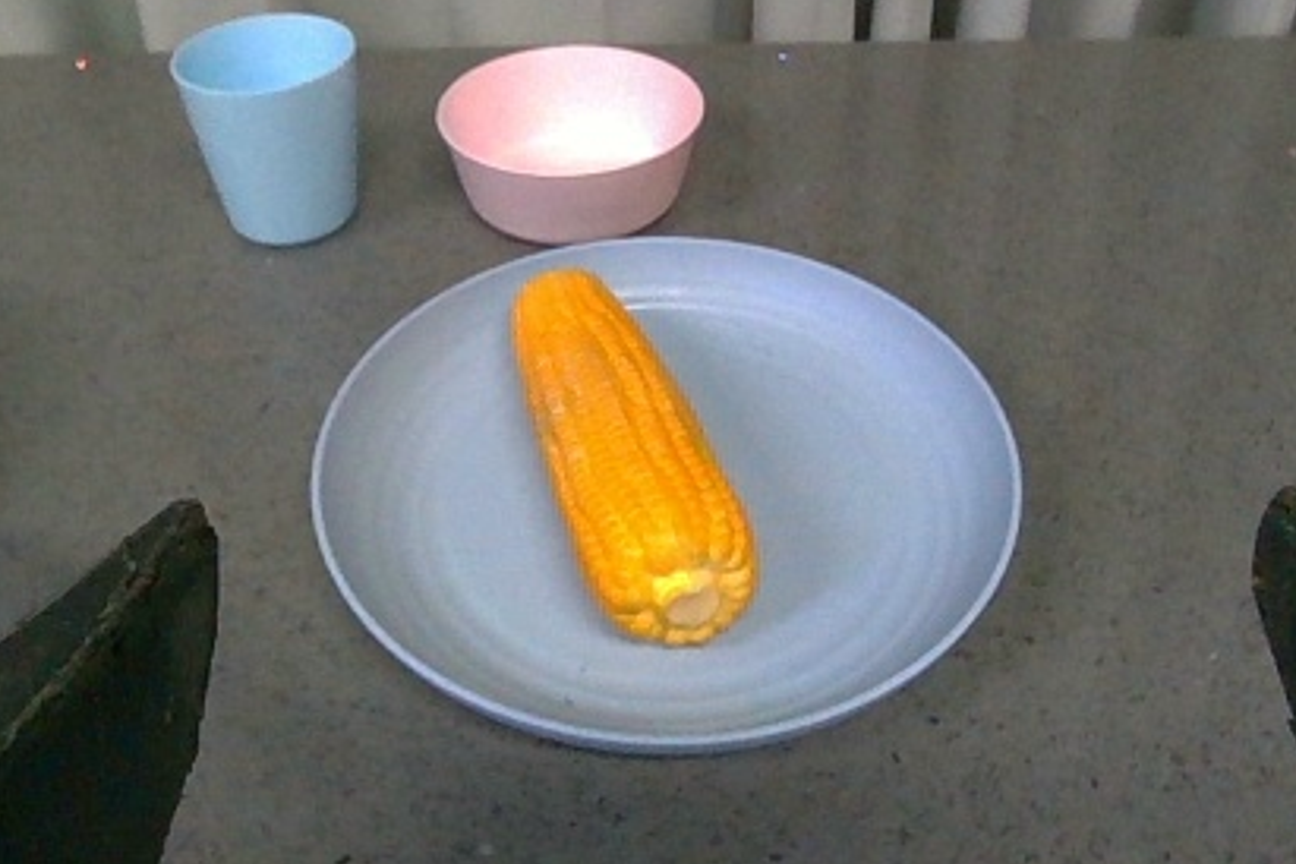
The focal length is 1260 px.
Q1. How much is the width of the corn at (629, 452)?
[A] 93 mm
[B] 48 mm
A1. B

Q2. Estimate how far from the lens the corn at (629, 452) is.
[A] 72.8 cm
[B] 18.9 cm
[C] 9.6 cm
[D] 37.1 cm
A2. D

